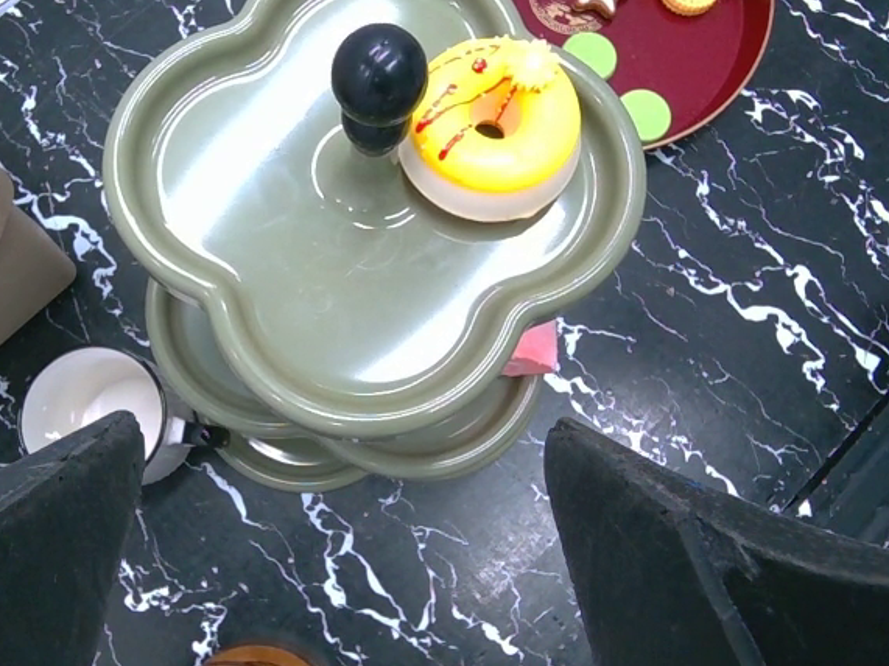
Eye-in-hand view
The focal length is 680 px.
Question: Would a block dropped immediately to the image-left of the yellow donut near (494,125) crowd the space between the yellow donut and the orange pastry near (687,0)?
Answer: No.

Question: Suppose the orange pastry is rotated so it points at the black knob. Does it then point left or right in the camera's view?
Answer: Left.

